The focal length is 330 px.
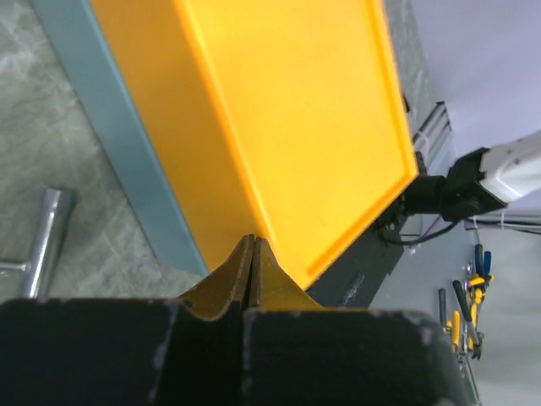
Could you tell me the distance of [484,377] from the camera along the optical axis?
917 millimetres

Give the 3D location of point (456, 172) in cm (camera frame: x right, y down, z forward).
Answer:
(27.2, -4.7, 47.8)

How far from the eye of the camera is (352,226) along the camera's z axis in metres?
0.202

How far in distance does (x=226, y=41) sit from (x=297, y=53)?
47mm

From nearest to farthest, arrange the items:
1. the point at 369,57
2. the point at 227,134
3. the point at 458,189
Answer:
the point at 227,134 → the point at 369,57 → the point at 458,189

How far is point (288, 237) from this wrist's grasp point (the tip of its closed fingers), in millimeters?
18

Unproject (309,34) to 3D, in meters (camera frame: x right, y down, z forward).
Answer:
(0.022, -0.092, 0.177)

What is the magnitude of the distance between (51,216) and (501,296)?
3.486 ft

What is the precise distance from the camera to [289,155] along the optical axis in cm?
16.3

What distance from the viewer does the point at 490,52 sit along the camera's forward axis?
0.612m

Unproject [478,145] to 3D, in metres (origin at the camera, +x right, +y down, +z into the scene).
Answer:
(0.465, -0.134, 0.730)

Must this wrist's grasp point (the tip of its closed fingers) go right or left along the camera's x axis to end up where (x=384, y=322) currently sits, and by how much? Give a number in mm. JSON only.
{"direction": "right", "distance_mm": 17}

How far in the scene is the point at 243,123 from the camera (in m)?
0.142

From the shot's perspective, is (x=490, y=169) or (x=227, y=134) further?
(x=490, y=169)

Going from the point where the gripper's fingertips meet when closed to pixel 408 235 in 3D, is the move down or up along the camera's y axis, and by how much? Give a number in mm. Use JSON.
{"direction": "down", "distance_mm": 36}

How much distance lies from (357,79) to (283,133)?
84 millimetres

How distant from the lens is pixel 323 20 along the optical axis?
0.186m

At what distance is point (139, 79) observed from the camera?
163 mm

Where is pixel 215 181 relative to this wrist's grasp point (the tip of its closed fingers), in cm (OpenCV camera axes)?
(-2.0, -2.9, 0.8)

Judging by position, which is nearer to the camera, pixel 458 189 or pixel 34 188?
pixel 34 188

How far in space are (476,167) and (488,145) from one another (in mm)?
341

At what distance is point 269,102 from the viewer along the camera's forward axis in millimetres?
154

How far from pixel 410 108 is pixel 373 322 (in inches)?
25.15

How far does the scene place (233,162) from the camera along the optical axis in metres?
0.142

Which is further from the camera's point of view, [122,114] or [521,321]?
[521,321]

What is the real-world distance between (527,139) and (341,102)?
0.339 meters

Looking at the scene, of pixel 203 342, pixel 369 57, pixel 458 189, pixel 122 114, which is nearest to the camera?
pixel 203 342
